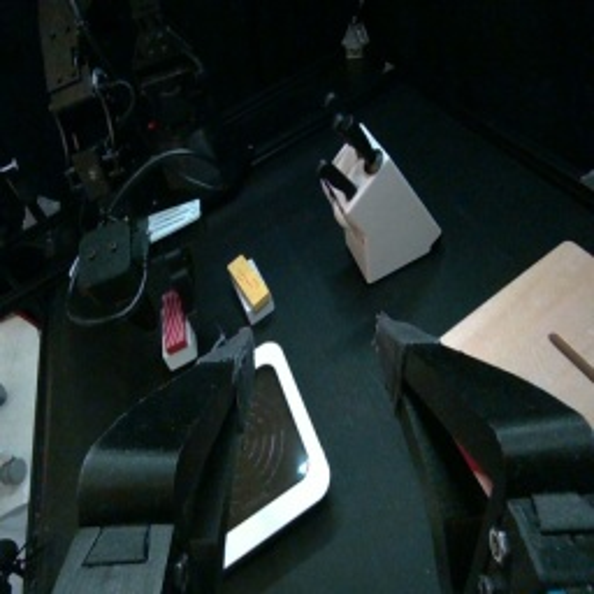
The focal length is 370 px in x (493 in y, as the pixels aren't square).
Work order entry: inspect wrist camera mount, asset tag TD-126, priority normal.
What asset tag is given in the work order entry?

TD-126

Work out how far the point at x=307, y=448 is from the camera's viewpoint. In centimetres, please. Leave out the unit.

35.6

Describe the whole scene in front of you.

A dark work surface holds a pale knife block with black-handled knives, two small block-like items topped in yellow and red, a white-rimmed dark panel and a light wooden board. Your two black gripper fingers reach in from the bottom, and another piece of robotic equipment with cables stands at the upper left. The background is mostly dark.

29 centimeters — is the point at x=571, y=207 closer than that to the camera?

Nope.

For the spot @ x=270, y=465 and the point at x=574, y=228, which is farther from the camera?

point at x=574, y=228

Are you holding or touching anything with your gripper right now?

No, the gripper's jaws are open with nothing between them.

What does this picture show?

It shows a robot gripper's view over a dark table with a knife block, a wooden board and a few other items on it.

